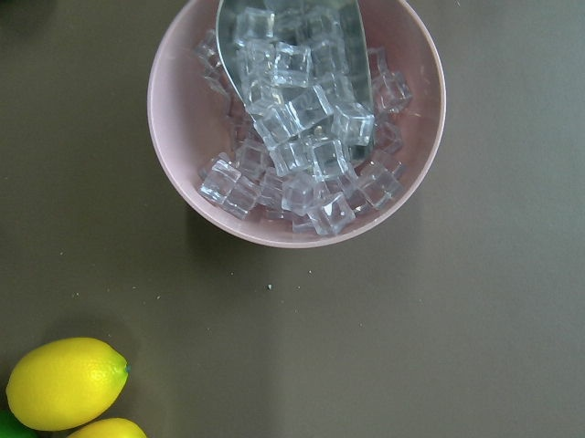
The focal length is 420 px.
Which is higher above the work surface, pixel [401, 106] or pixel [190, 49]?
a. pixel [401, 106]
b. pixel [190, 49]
b.
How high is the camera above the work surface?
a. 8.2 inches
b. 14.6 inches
b.
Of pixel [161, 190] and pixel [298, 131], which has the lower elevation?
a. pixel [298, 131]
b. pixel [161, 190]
b.
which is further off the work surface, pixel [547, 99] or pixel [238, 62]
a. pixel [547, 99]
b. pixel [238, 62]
b.
